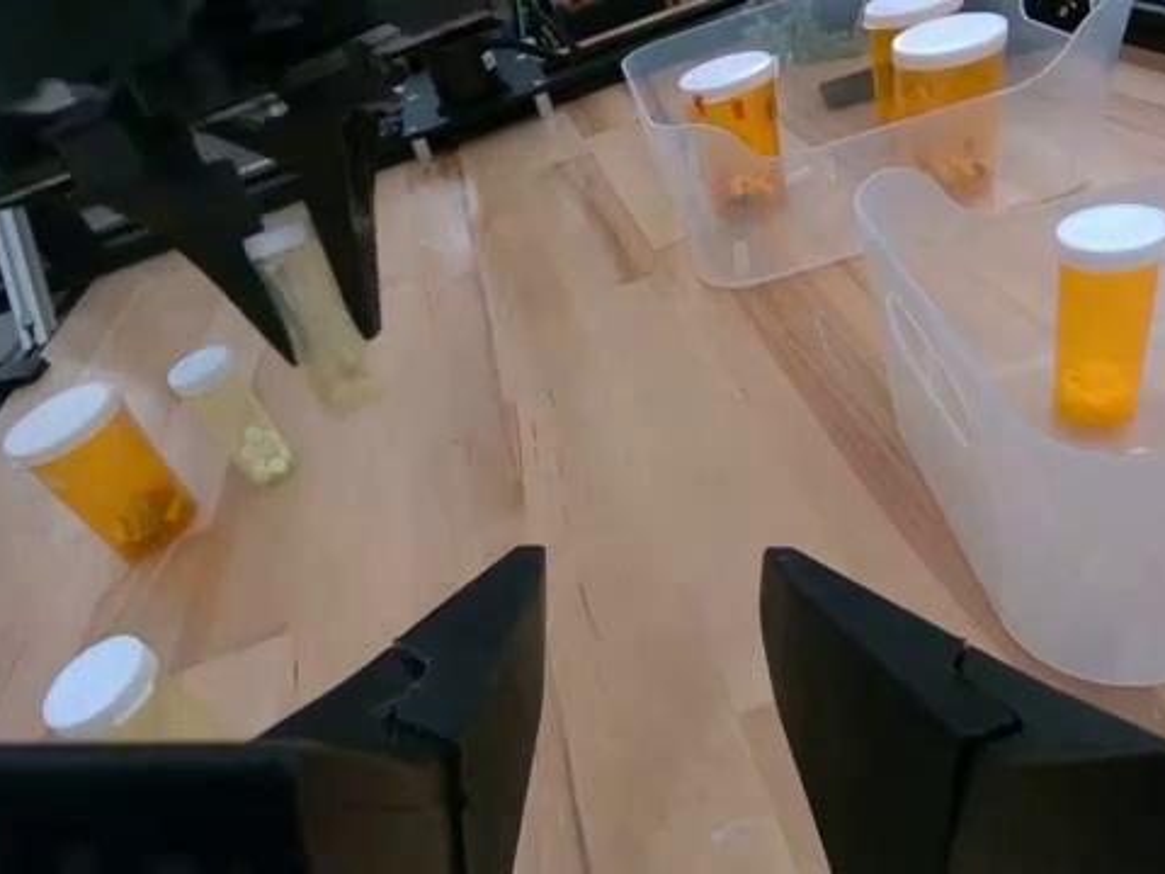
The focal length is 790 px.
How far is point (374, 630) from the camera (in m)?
0.267
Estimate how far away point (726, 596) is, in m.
0.235
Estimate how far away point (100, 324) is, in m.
0.584
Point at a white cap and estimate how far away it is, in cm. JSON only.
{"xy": [57, 426], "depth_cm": 30.9}
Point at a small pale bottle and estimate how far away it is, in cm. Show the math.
Pixel: (214, 392)
Edges: (191, 355), (281, 476)
Span in the image = sqrt((281 - 191)**2 + (476 - 355)**2) = 151 px
Real span ~ 6.4 cm
Depth = focal length * real span / span in the image = 790 * 6.4 / 151 = 33.5 cm
